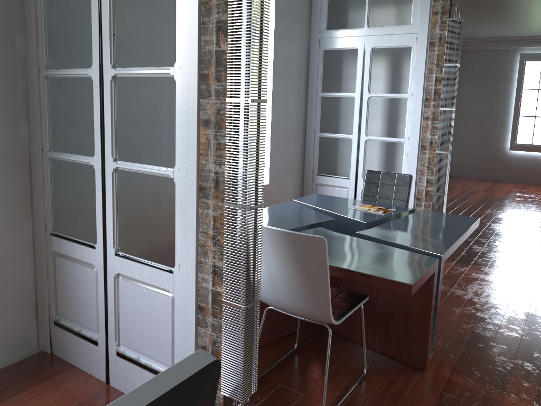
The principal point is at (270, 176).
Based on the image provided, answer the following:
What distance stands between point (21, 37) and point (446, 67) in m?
3.41

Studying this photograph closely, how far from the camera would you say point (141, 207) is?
2.17 meters

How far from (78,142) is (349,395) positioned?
75.1 inches

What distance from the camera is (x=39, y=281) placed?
8.82 ft

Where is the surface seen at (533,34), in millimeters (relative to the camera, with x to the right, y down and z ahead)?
(5180, -2795, 9200)

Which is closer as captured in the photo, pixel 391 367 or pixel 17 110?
pixel 17 110

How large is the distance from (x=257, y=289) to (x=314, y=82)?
11.6ft

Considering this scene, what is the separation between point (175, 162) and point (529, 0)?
637cm

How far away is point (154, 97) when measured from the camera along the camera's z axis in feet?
6.71

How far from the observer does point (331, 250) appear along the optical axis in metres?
2.68

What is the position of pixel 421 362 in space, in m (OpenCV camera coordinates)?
(0.86, 1.06, 2.66)

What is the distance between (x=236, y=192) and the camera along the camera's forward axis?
5.80 ft

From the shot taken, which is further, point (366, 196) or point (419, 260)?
point (366, 196)

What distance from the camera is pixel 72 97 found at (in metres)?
2.37

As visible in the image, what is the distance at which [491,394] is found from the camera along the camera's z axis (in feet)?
8.13

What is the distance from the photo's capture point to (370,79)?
4709 mm

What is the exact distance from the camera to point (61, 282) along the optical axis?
260 centimetres

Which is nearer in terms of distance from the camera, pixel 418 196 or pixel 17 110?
pixel 17 110

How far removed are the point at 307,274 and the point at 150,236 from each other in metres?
0.74

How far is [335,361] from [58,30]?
236cm

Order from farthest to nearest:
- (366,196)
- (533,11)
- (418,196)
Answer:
(533,11)
(418,196)
(366,196)

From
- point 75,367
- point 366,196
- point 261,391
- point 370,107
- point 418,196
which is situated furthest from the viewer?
point 370,107

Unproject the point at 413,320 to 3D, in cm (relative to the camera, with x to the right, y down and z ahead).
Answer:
(82, 82, 268)
